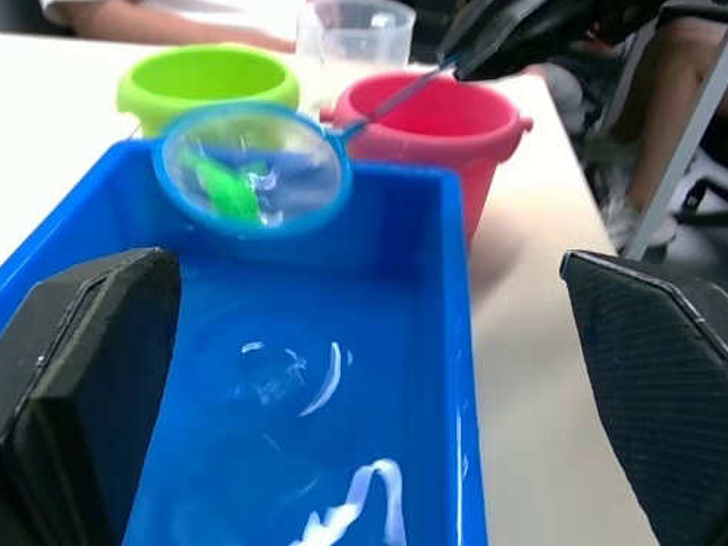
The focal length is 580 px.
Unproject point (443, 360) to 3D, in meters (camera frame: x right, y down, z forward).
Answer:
(0.027, 0.030, 0.198)

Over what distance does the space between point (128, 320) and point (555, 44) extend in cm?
21.5

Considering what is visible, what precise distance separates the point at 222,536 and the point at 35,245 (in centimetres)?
13.9

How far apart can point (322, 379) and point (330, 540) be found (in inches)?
3.03

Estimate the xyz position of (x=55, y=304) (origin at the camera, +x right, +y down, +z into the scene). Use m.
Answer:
(-0.036, 0.004, 0.066)

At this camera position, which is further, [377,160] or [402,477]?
[377,160]

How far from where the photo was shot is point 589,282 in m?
0.091

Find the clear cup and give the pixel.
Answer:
(355, 30)

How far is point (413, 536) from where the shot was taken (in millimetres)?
195

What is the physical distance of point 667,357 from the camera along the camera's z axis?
7.1 cm

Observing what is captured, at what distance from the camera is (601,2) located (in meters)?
0.227

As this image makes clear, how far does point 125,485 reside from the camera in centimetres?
7.0

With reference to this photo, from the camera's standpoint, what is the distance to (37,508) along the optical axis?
56 mm

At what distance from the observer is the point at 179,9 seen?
0.847 metres

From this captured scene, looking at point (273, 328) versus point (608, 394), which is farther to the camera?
point (273, 328)

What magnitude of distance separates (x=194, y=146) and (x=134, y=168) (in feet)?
0.322

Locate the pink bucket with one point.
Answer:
[430,113]

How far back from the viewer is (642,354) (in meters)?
0.076

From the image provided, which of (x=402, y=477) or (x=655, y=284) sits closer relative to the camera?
(x=655, y=284)
